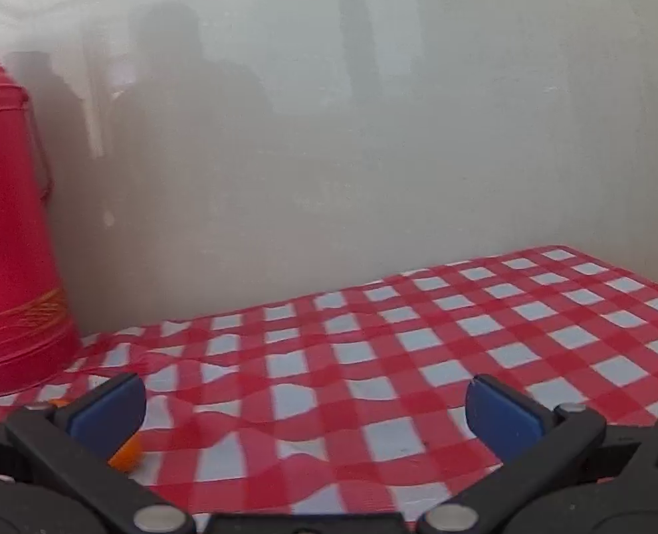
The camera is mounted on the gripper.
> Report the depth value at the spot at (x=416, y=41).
around 52.7 cm
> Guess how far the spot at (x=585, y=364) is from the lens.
around 31.6 cm
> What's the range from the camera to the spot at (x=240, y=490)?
around 25.3 cm
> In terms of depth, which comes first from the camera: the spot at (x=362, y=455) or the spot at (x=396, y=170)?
the spot at (x=362, y=455)
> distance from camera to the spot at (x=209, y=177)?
around 52.8 cm
